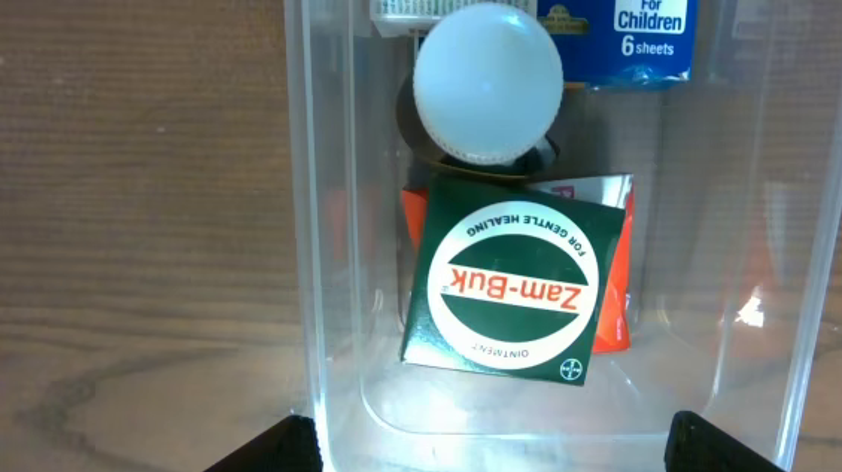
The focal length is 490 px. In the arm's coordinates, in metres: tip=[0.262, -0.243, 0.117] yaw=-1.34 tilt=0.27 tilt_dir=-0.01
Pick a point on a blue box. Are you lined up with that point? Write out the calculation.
Blue box: pixel (623, 39)
Spot straight below the gripper: (465, 334)
Error right in the image ≈ 0.056 m
Error up in the image ≈ 0.099 m
Image right, in the arm's axes = (cos(yaw), sin(yaw)) = (cos(-1.34), sin(-1.34)) = (0.229, -0.973)
Image up, in the arm's axes = (-sin(yaw), cos(yaw)) = (0.973, 0.229)
Move = error right * image right + error up * image up = 0.056 * (0.229, -0.973) + 0.099 * (0.973, 0.229) = (0.109, -0.032) m
New position = tip + move = (0.262, -0.243) + (0.109, -0.032) = (0.371, -0.275) m
Length of the move = sqrt(0.109^2 + (-0.032)^2) = 0.114 m
Lined up (within 0.02 m)? 0.114 >= 0.02, so no
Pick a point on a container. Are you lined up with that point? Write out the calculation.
Container: pixel (458, 447)
Spot straight below the gripper: (465, 334)
Error right in the image ≈ -0.001 m
Error up in the image ≈ -0.081 m
Image right, in the arm's axes = (cos(yaw), sin(yaw)) = (cos(-1.34), sin(-1.34)) = (0.229, -0.973)
Image up, in the arm's axes = (-sin(yaw), cos(yaw)) = (0.973, 0.229)
Move = error right * image right + error up * image up = -0.001 * (0.229, -0.973) + (-0.081) * (0.973, 0.229) = (-0.079, -0.018) m
New position = tip + move = (0.262, -0.243) + (-0.079, -0.018) = (0.183, -0.261) m
Length of the move = sqrt((-0.079)^2 + (-0.018)^2) = 0.081 m
Lined up (within 0.02 m)? 0.081 >= 0.02, so no
